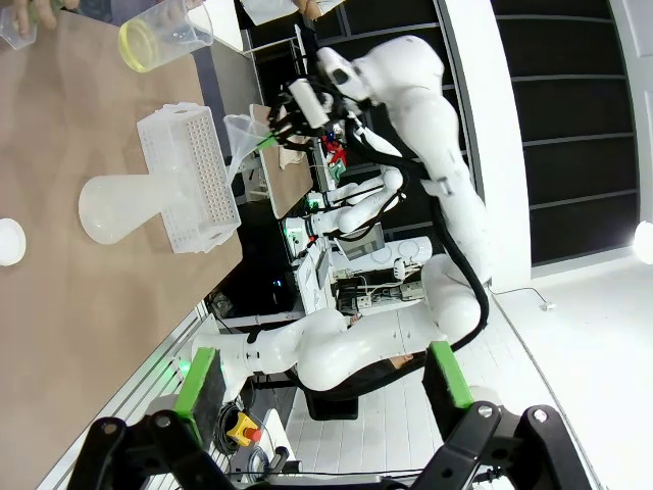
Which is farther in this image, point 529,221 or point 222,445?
point 529,221

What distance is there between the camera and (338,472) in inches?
103.41

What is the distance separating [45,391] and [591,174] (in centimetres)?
590.5

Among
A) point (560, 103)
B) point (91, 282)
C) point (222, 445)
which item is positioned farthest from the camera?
point (560, 103)

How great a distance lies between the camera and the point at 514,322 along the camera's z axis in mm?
3952

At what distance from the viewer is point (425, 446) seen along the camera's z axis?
2675mm

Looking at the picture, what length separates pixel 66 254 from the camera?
40.8 cm

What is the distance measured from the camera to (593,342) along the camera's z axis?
308.2 cm

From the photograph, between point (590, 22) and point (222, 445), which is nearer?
point (222, 445)

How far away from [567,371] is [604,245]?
289.3 cm

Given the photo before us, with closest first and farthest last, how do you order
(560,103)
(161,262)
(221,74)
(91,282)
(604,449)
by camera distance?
(91,282)
(161,262)
(604,449)
(221,74)
(560,103)

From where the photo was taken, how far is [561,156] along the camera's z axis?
14.099 ft

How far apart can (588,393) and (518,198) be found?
281.0cm

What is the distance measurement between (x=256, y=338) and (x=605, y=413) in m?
3.029

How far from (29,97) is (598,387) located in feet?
12.598

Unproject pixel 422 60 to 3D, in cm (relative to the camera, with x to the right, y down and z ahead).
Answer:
(15.7, -30.7, 52.6)

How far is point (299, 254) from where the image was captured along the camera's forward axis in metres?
2.085

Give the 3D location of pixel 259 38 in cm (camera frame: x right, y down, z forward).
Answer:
(-88.6, -287.3, 435.8)

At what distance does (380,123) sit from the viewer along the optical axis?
481.3cm

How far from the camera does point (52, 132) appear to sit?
1.291ft

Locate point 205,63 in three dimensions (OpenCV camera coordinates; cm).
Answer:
(-112.9, -176.9, 305.0)

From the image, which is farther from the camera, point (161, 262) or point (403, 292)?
point (403, 292)

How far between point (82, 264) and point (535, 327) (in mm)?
4370
